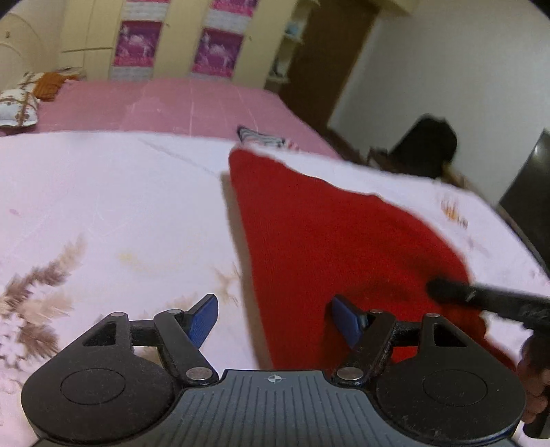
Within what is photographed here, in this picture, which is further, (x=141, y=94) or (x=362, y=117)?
(x=362, y=117)

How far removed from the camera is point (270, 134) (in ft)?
3.36

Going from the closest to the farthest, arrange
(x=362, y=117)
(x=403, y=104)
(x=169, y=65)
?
1. (x=169, y=65)
2. (x=403, y=104)
3. (x=362, y=117)

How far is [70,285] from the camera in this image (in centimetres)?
13.0

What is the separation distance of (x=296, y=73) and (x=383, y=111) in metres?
1.10

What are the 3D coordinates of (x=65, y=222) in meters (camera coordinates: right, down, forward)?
(-0.171, -0.013, 0.158)

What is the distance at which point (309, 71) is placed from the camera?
259.5cm

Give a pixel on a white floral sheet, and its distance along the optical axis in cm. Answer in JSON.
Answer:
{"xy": [103, 206], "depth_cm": 18.4}

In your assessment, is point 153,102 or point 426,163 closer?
point 153,102

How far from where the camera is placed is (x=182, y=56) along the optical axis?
1.73 m

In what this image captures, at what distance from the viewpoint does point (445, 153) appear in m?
1.80

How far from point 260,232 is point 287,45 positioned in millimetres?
2979

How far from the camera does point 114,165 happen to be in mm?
226

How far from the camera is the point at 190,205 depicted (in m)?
0.22

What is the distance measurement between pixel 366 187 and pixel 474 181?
202.2cm

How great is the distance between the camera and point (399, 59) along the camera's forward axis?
211.6 centimetres

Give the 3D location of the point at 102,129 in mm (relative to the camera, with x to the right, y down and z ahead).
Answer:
(-677, -432, 776)

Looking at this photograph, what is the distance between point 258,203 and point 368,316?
0.12m

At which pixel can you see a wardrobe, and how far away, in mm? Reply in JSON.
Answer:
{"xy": [172, 38], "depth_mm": 1558}

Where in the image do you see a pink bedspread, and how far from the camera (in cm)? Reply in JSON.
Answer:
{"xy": [172, 103], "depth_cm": 100.1}

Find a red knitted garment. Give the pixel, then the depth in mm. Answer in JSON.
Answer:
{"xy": [337, 248], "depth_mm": 172}
